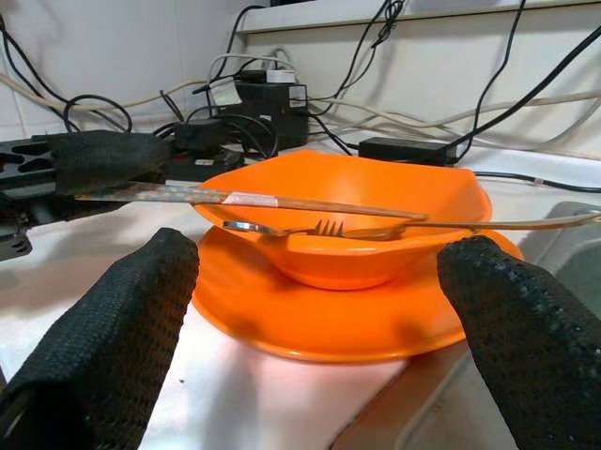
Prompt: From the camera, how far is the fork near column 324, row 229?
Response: 30.9 cm

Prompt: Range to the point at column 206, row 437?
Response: 15.3 cm

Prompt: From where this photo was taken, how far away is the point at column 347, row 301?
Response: 22.5 cm

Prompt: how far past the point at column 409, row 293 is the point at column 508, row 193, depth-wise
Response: 20.7 cm

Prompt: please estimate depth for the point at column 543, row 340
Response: 6.4 cm

